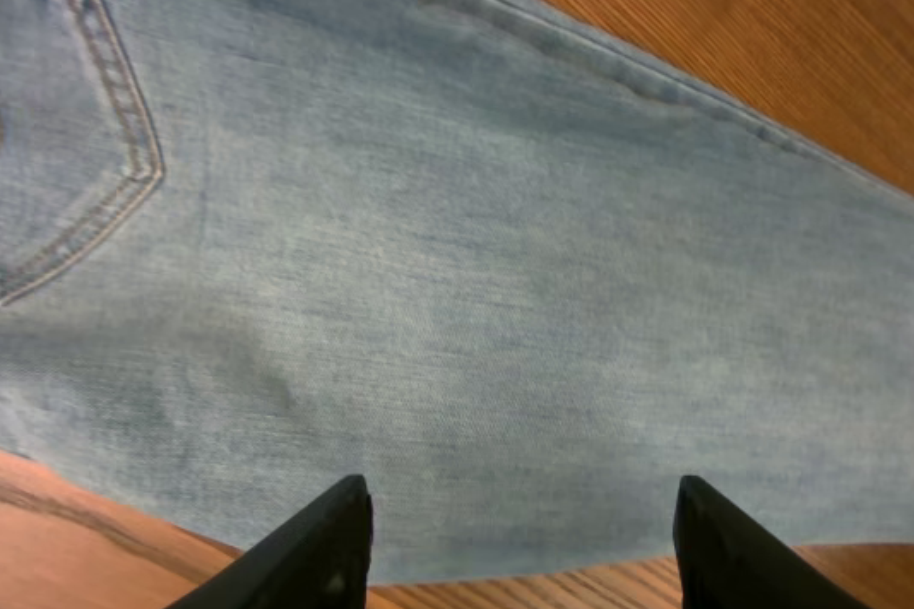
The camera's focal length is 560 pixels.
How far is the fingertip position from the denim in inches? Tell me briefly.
That's about 5.8 inches.
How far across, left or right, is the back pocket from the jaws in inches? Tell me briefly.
Just about 6.2 inches left.
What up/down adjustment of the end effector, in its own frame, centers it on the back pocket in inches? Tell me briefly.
Shift 1.6 inches up to line up.
